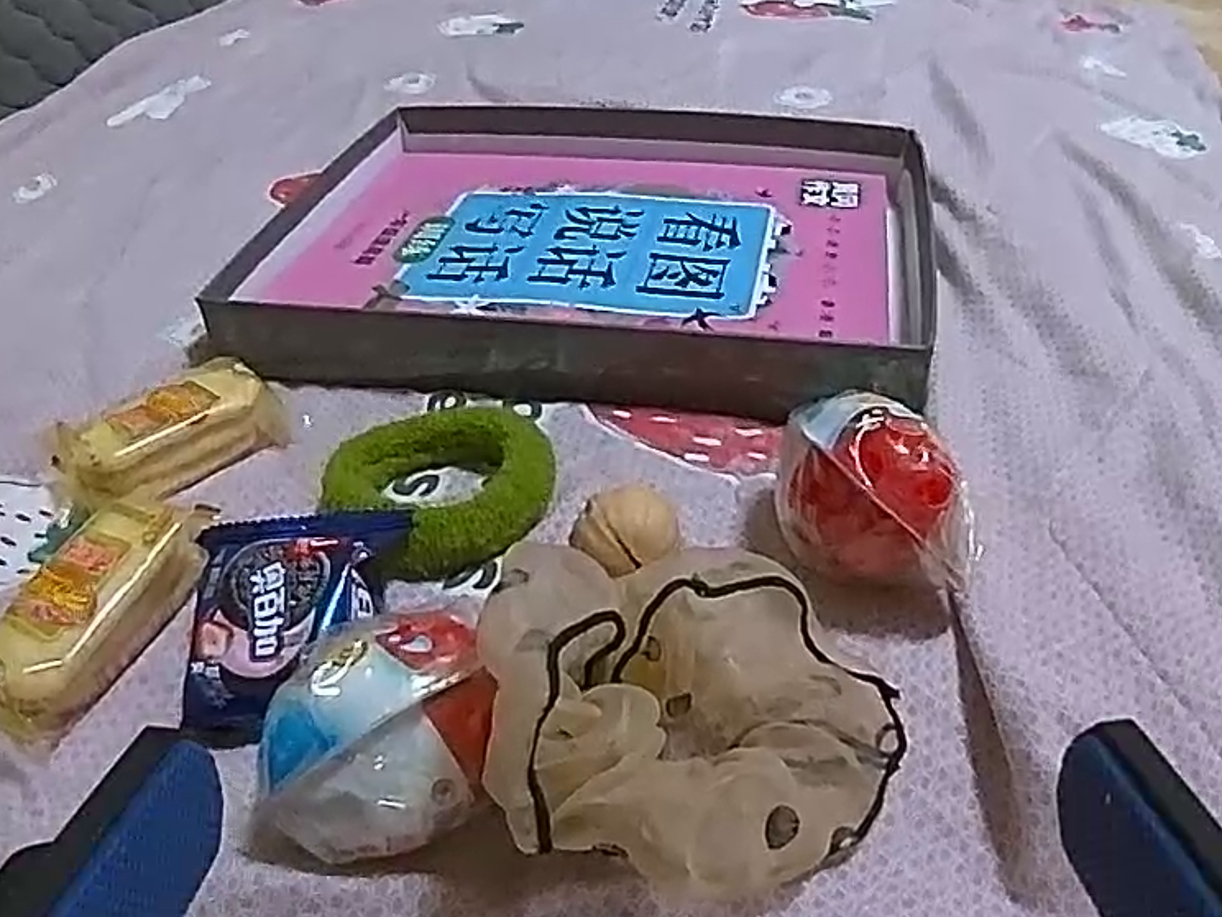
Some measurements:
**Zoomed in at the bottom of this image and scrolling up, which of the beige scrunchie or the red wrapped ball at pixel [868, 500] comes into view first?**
the beige scrunchie

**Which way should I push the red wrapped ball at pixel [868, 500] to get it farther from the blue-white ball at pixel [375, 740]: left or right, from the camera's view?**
right

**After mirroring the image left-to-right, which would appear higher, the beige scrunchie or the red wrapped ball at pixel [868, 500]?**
the red wrapped ball

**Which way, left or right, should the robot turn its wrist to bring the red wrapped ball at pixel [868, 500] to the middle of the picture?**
right

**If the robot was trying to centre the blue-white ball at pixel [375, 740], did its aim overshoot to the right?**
yes

